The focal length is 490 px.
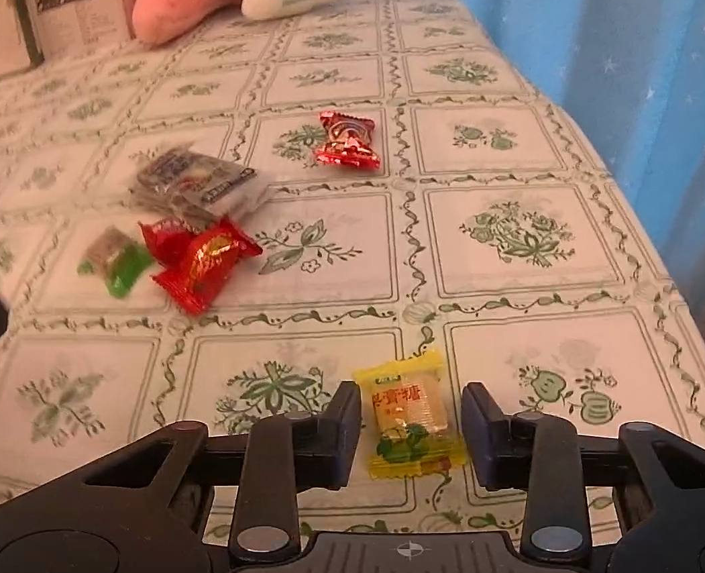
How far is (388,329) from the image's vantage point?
19.7cm

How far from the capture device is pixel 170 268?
219 millimetres

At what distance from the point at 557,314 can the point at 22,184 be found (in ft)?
1.162

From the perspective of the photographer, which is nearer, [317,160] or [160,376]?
[160,376]

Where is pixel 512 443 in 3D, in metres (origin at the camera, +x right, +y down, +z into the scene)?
(0.032, 0.032, 0.095)

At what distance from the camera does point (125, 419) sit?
0.177m

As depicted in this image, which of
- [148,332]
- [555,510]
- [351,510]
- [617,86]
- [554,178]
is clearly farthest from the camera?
[617,86]

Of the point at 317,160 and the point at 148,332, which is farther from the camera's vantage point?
the point at 317,160

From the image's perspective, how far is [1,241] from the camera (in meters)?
0.261

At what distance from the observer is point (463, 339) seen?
190 millimetres

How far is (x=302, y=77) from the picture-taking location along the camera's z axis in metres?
0.354

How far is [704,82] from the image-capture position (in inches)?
24.54

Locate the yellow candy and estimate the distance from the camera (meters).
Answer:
[412,422], 0.155 meters

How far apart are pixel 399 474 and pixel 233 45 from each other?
414mm

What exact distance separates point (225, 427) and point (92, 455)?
0.056 metres

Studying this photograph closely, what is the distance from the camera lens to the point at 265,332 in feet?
0.660

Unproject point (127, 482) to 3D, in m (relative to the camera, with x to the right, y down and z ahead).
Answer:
(-0.040, 0.034, 0.076)

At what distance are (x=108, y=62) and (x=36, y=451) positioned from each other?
429 millimetres
